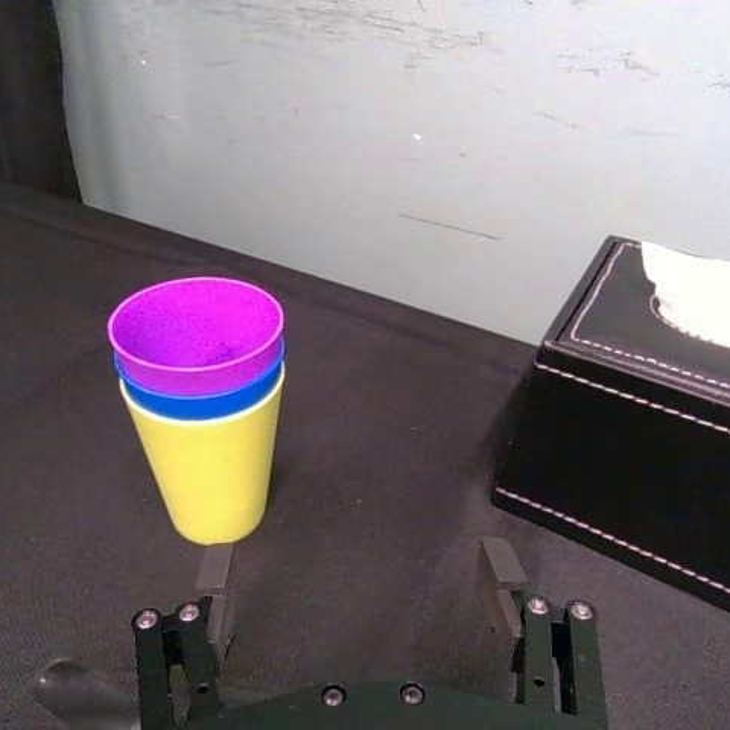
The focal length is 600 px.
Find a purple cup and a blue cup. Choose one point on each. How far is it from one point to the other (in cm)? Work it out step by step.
Purple cup: at (203, 335), depth ≈ 25.0 cm
Blue cup: at (224, 403), depth ≈ 20.9 cm
Offset in the image plane ≈ 3.1 cm
Depth offset = 25.0 - 20.9 = 4.1 cm
Distance = sqrt(offset in the image plane^2 + depth offset^2) = sqrt(3.1^2 + 4.1^2) = 5.1 cm
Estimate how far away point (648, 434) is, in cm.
22.5
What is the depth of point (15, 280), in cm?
45.2
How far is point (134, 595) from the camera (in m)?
0.246
